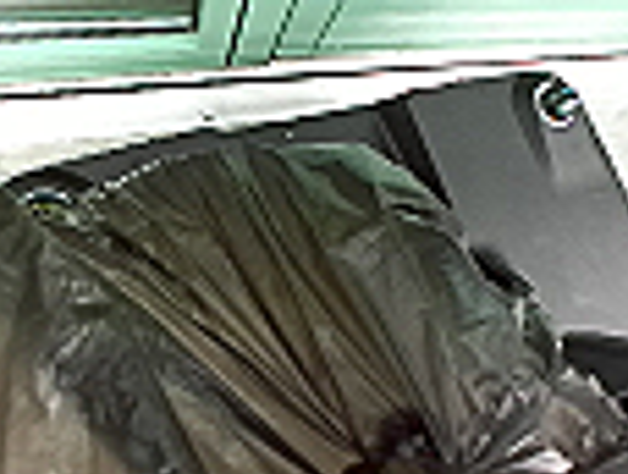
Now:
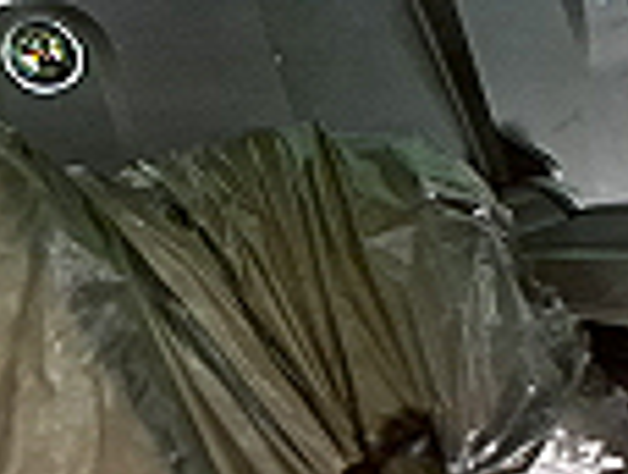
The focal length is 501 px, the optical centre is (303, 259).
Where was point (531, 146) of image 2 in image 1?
[507, 265]
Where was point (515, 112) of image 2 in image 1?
[487, 234]
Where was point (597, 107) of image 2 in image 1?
[567, 222]
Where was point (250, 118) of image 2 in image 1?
hidden
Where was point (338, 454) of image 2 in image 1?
moved
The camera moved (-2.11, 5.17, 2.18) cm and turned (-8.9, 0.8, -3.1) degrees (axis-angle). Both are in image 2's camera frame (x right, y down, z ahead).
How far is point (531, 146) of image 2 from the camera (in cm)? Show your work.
In image 1: (507, 265)
Lens distortion: small
Corrected for the turn = (507, 265) rotated by (8.9, -0.8, 3.1) degrees = (502, 198)
Parallax in y = 198 - 146 = 52 px
Pixels from centre = 198 - 259 = -61 px
Depth = (focal length · move down - pixels from centre · move ahead) / parallax = (501 · 5.17 - (-61) · 2.18) / 52 = (2590.17 - (-132.98)) / 52 = 2723.15 / 52 = 52.4 cm
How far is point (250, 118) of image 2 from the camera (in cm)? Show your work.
In image 1: hidden, so can't triangulate
Depth ≈ 43.1 cm
